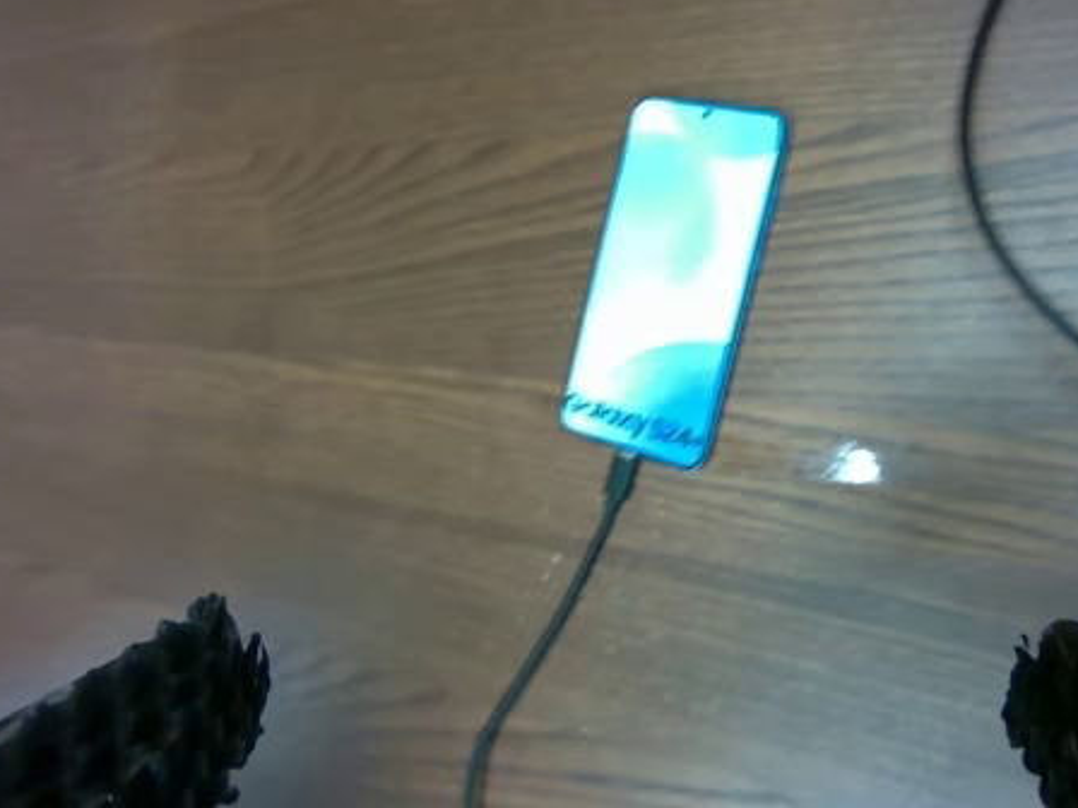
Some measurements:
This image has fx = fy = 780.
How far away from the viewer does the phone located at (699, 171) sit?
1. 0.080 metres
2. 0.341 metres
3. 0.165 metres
2.
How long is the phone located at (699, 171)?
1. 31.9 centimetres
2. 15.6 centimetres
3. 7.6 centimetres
2.
